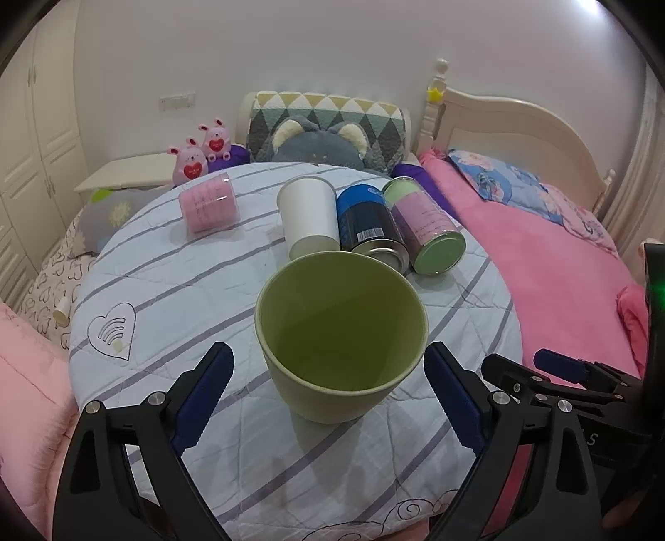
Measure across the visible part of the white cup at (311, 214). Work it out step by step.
Real size ≈ 5.8 cm
Endpoints: (282, 221), (336, 210)
Apparent size = √((336 − 282)² + (221 − 210)²) = 55 px
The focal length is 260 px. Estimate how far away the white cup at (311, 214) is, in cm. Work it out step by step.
Depth = focal length × real size ÷ apparent size = 260 × 5.8 ÷ 55 = 27.4 cm
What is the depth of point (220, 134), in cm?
76.6
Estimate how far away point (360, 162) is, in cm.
89.1
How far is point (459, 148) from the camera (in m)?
1.069
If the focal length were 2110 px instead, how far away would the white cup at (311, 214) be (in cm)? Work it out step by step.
Depth = focal length × real size ÷ apparent size = 2110 × 5.8 ÷ 55 = 222.5 cm
